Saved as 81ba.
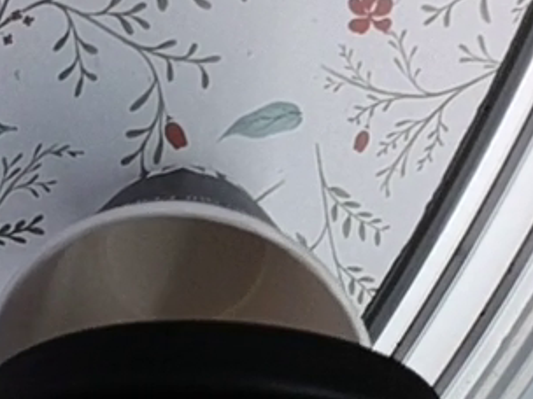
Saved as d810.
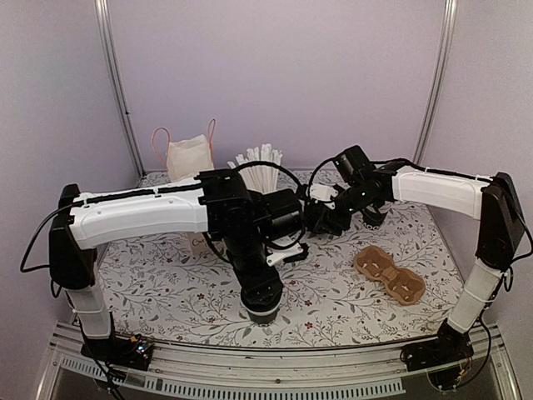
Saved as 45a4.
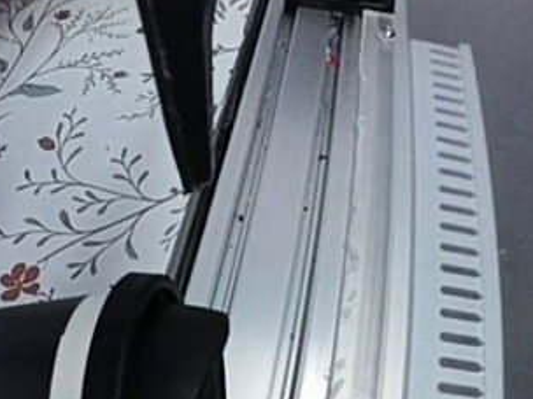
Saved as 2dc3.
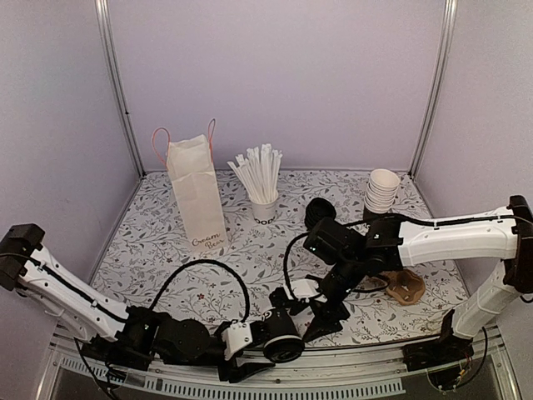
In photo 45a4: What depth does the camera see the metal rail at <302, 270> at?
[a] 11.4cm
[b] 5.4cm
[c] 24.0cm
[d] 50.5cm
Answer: [c] 24.0cm
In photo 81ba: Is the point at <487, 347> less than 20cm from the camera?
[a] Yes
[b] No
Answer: [b] No
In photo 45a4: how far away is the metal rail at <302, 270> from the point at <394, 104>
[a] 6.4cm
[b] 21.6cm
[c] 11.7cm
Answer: [c] 11.7cm
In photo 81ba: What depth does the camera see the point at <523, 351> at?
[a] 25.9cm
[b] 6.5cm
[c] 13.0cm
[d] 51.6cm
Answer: [a] 25.9cm
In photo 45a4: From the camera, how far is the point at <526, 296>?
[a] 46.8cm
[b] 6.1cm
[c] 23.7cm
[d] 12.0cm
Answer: [c] 23.7cm
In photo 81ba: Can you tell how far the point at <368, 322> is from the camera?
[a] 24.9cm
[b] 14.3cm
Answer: [a] 24.9cm
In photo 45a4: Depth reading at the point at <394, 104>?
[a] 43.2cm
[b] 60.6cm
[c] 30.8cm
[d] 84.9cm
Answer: [c] 30.8cm
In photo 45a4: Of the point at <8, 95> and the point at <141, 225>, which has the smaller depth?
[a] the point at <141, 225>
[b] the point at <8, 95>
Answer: [a] the point at <141, 225>
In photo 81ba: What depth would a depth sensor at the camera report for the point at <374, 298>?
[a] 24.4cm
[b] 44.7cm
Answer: [a] 24.4cm
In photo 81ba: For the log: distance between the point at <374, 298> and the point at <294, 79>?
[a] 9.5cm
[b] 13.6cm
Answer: [a] 9.5cm
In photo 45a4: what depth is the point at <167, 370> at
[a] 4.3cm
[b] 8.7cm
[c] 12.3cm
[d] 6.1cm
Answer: [c] 12.3cm
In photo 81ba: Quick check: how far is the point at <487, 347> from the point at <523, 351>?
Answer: 2.0cm
